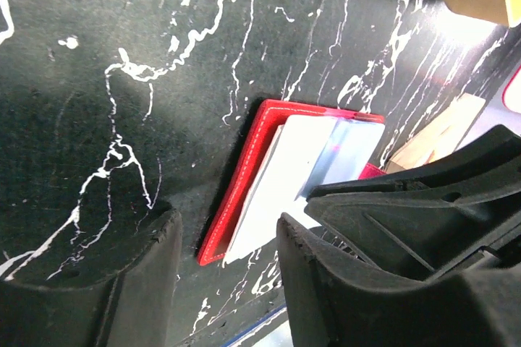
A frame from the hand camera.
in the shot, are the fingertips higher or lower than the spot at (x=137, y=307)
Higher.
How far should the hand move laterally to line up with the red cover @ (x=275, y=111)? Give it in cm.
2.3 cm right.
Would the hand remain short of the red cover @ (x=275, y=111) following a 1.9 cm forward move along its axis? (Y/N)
Y.
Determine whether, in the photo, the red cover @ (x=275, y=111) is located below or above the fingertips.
Above.
